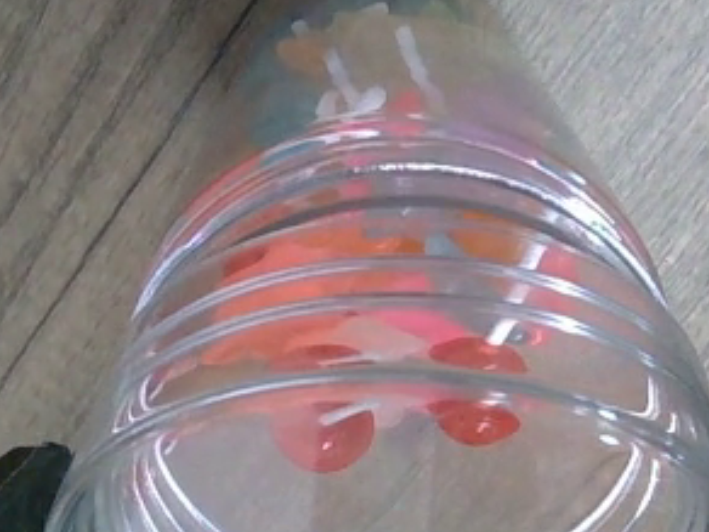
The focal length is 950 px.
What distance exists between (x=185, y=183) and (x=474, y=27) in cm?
7.7

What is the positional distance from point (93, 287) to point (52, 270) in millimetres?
10

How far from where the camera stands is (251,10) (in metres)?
0.197

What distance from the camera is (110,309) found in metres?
0.230

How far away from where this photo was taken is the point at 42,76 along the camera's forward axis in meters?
0.204

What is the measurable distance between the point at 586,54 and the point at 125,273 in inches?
4.58

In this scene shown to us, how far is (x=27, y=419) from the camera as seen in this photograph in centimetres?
24.5

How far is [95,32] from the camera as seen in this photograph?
20.0 cm

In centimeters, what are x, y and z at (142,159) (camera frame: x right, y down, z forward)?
(-4.7, -2.4, 21.3)

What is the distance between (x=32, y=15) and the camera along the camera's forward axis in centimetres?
19.8

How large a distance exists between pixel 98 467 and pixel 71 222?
0.142 m

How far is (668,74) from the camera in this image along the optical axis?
0.202 m

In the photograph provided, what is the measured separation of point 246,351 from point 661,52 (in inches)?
5.79

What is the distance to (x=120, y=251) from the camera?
0.223 metres

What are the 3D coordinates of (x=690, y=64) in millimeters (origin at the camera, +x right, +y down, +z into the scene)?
(74, -44, 201)

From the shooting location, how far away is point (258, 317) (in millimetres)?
90

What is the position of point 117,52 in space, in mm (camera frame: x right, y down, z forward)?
(-51, -46, 202)
